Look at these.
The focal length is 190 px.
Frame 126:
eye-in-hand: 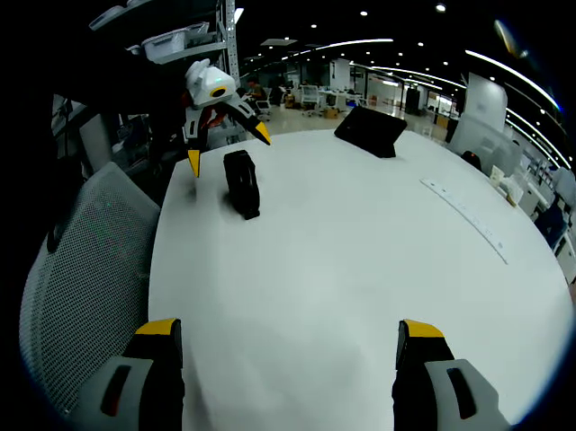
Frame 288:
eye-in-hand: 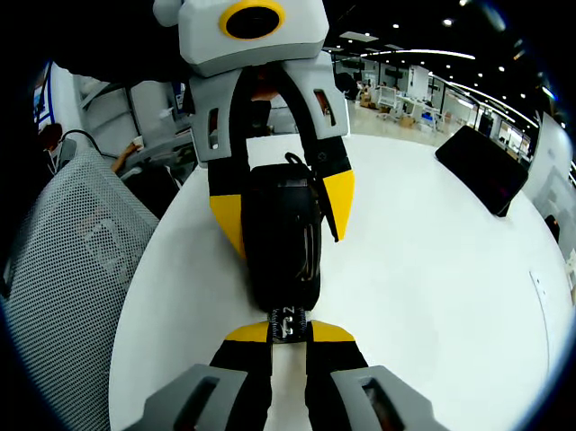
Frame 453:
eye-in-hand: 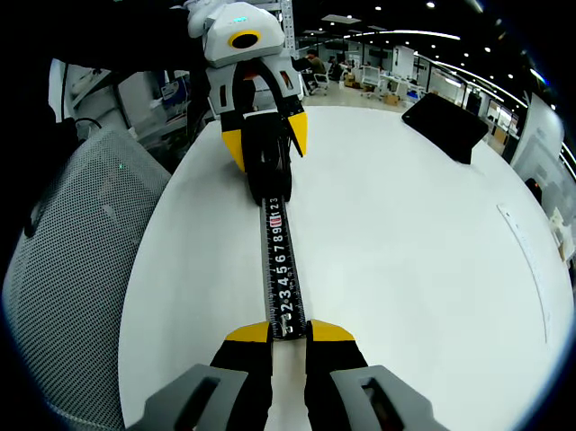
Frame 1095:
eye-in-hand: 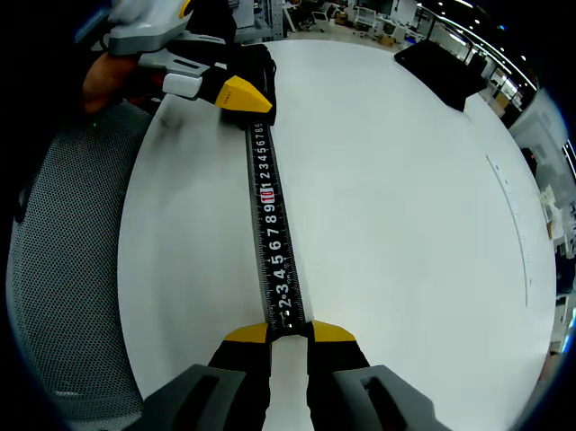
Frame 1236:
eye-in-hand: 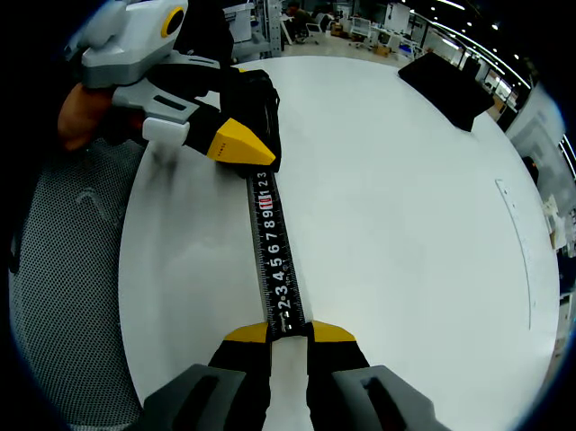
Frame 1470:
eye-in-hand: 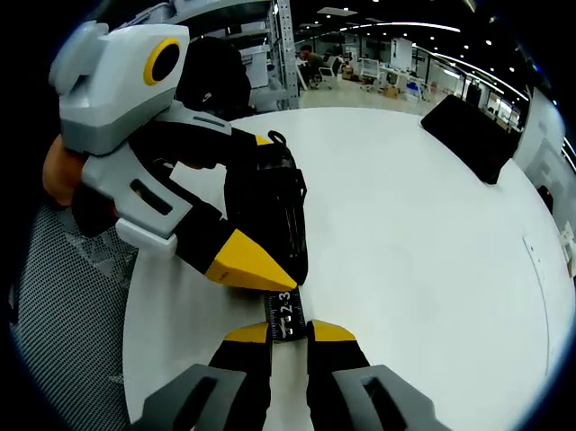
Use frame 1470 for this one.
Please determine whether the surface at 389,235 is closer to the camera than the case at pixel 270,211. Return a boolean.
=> false
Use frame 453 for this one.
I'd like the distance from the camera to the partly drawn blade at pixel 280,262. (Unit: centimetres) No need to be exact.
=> 15cm
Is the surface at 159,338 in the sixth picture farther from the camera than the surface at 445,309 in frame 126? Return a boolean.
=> false
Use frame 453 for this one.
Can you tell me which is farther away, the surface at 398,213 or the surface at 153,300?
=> the surface at 398,213
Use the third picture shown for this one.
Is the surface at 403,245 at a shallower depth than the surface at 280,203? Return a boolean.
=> true
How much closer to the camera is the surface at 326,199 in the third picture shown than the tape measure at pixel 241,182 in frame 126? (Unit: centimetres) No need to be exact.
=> 8cm
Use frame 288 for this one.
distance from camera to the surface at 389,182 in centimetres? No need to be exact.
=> 26cm
